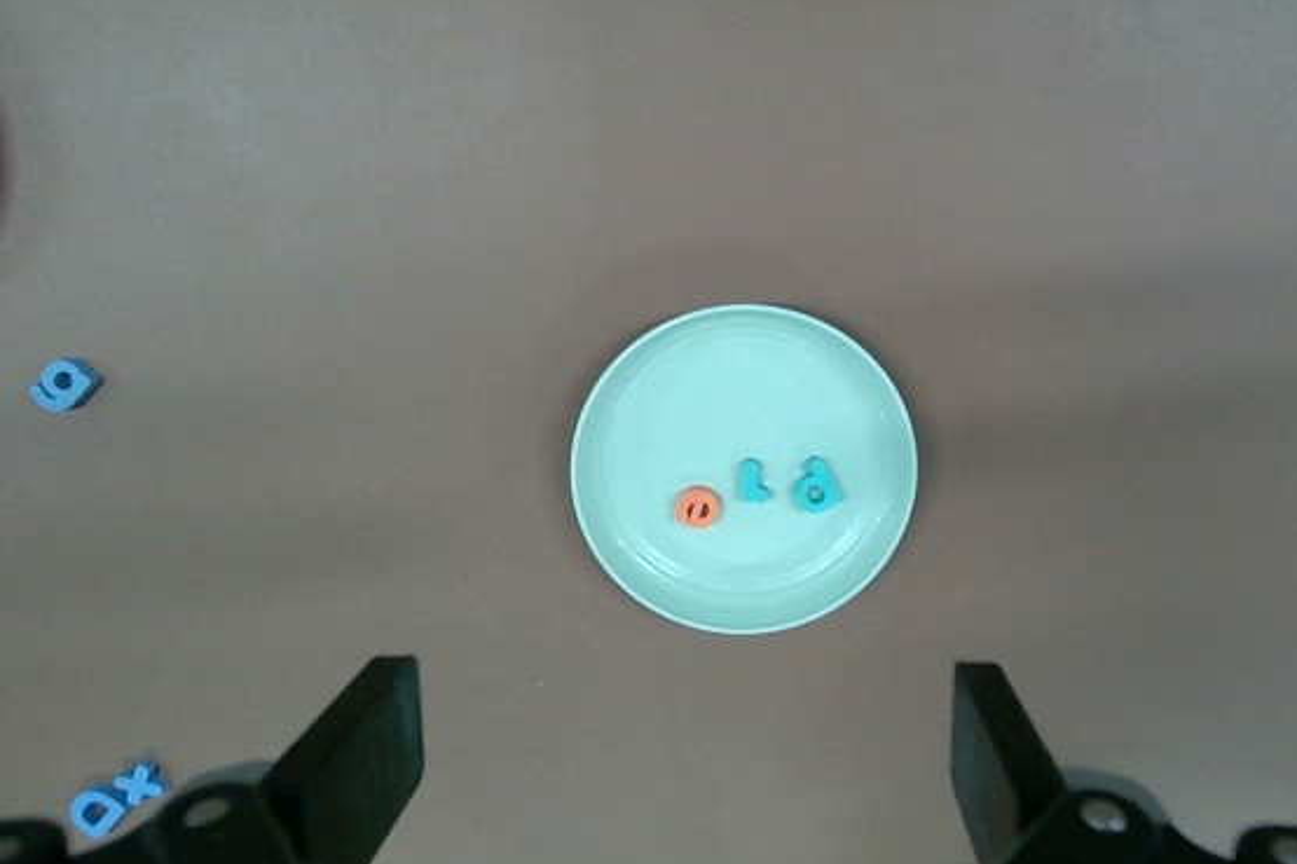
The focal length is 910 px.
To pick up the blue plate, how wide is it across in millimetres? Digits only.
199
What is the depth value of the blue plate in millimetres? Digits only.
532
